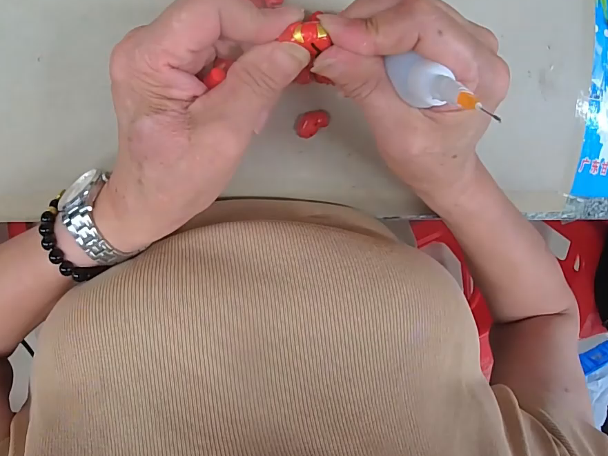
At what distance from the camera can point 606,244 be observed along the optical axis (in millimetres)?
795

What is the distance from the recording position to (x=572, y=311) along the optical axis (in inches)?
12.52

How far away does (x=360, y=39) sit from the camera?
0.498 feet

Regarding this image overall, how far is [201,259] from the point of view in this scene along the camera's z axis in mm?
208

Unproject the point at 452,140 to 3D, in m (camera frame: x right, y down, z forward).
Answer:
(0.065, -0.037, 0.174)

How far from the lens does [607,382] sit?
1653 millimetres

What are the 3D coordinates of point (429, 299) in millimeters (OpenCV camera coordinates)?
(67, 38, 215)

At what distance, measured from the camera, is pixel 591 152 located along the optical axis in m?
0.344

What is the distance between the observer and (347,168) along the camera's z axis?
0.291 meters

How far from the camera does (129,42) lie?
0.137 metres

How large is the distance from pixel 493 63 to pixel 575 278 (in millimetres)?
1019

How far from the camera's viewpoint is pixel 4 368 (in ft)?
0.713

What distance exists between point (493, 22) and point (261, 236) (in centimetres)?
23.2

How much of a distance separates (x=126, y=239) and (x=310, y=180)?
0.443 feet

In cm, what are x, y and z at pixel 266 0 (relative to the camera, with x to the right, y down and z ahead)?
(-1.8, -13.2, 22.1)

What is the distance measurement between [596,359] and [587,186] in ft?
6.342
